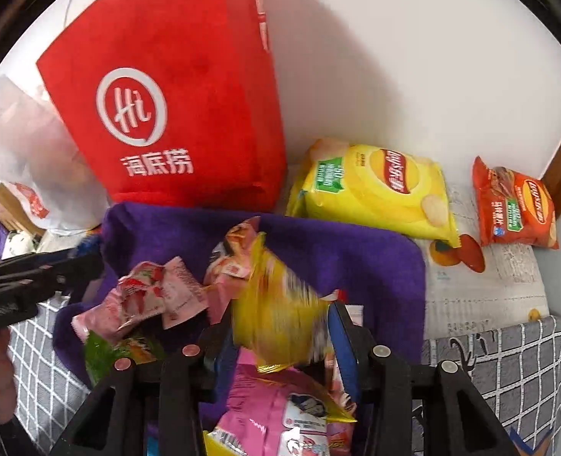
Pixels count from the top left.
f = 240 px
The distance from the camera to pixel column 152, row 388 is 5.9 centimeters.
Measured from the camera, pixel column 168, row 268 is 21.3 centimeters away.
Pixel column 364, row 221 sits 21.0 centimeters from the camera.
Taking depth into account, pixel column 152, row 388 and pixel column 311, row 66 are 29.0 centimeters apart.
